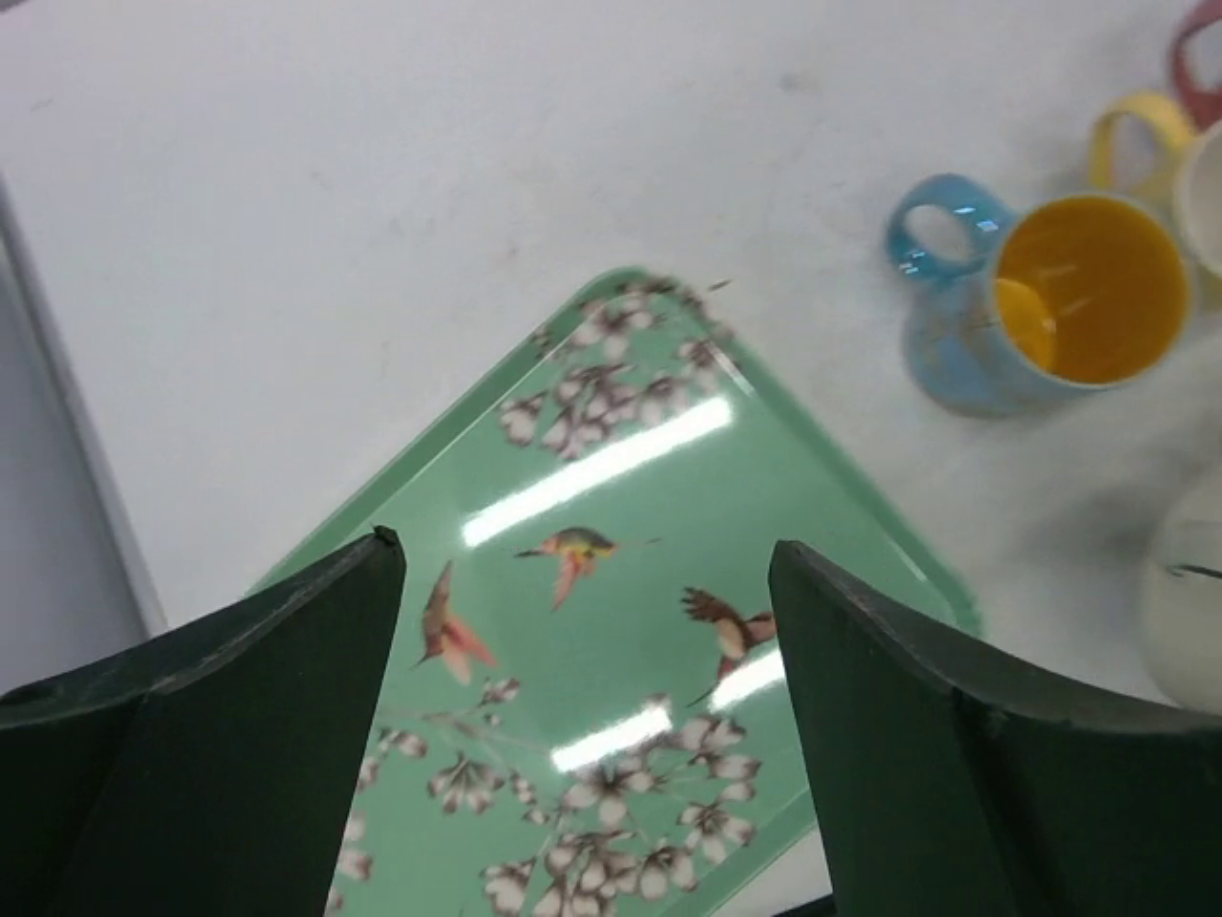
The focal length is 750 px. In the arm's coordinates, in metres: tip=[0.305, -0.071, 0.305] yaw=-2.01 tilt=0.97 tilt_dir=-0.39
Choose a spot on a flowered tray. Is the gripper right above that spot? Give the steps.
Flowered tray: pixel (587, 753)
Spot straight below the gripper: (637, 538)
Offset right in the image ≈ -0.029 m
Offset up in the image ≈ -0.123 m
Image right, in the arm's axes = (cos(yaw), sin(yaw)) = (cos(-2.01), sin(-2.01)) = (-0.425, -0.905)
Image up, in the arm's axes = (-sin(yaw), cos(yaw)) = (0.905, -0.425)
Move = offset right × image right + offset up × image up = -0.029 × (-0.425, -0.905) + (-0.123) × (0.905, -0.425) = (-0.099, 0.079) m
New position = tip + move = (0.305, -0.071) + (-0.099, 0.079) = (0.206, 0.008) m
Distance to move = √((-0.099)² + 0.079²) = 0.127 m
Lined up (within 0.02 m)? 0.127 ≥ 0.02, so no
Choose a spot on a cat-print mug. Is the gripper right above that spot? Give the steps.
Cat-print mug: pixel (1066, 300)
Spot straight below the gripper: (637, 538)
Offset right in the image ≈ 0.220 m
Offset up in the image ≈ 0.123 m
Image right, in the arm's axes = (cos(yaw), sin(yaw)) = (cos(-2.01), sin(-2.01)) = (-0.425, -0.905)
Image up, in the arm's axes = (-sin(yaw), cos(yaw)) = (0.905, -0.425)
Move = offset right × image right + offset up × image up = 0.220 × (-0.425, -0.905) + 0.123 × (0.905, -0.425) = (0.018, -0.251) m
New position = tip + move = (0.305, -0.071) + (0.018, -0.251) = (0.323, -0.322) m
Distance to move = √(0.018² + (-0.251)²) = 0.252 m
Lined up (within 0.02 m)? 0.252 ≥ 0.02, so no
